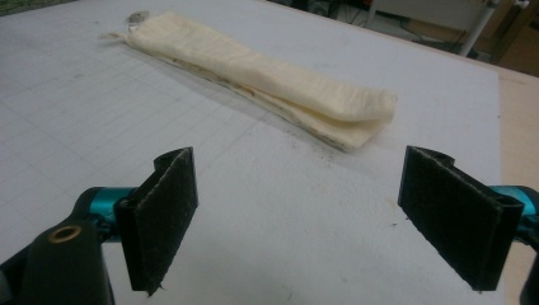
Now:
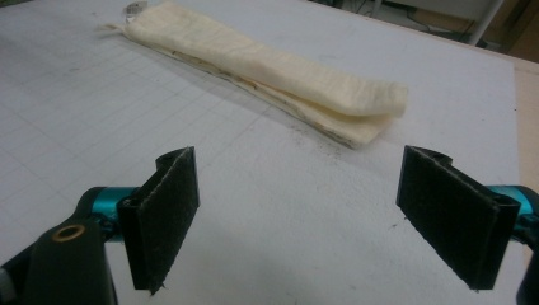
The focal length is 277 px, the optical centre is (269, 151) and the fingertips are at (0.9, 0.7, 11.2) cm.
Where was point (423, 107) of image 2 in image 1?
[412, 113]
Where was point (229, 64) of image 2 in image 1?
[228, 71]
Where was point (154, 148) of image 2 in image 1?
[156, 151]
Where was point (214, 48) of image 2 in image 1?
[213, 57]
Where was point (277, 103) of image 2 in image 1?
[273, 109]
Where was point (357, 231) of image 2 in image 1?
[349, 229]
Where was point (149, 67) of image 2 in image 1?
[150, 74]
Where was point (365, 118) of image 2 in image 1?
[357, 124]
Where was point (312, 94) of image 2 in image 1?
[307, 101]
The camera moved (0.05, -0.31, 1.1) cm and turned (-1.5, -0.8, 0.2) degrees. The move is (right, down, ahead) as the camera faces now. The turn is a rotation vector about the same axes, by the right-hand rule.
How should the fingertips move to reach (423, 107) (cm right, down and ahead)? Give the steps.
Match in image 1: (412, 113)
Lens distortion: small
Corrected for the turn = (412, 113) rotated by (1.5, 0.8, -0.2) degrees = (417, 105)
Shift in x = 417 - 423 = -6 px, too small to triangulate
Depth ~ 26.4 cm
Right of the camera ~ 14.9 cm
Down from the camera ~ -4.3 cm
Offset = (right, down, depth) - fingertips = (14.9, -4.3, 26.4) - (0.9, 0.7, 11.2) = (14.0, -5.0, 15.2) cm
Between the fingers? no
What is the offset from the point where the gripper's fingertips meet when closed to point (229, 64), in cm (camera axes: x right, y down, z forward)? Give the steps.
Match in image 1: (228, 71)
Lens distortion: small
Corrected for the turn = (228, 71) rotated by (1.5, 0.8, -0.2) degrees = (231, 63)
Shift in x = 231 - 229 = 2 px, too small to triangulate
Depth ~ 25.2 cm
Right of the camera = (x - centre x) * depth / focal length = (229 - 269) * 25.2 / 277 = -3.6 cm
Down from the camera = (y - centre y) * depth / focal length = (64 - 151) * 25.2 / 277 = -7.9 cm
Offset = (right, down, depth) - fingertips = (-3.6, -7.9, 25.2) - (0.9, 0.7, 11.2) = (-4.5, -8.6, 14.0) cm
Between the fingers? no
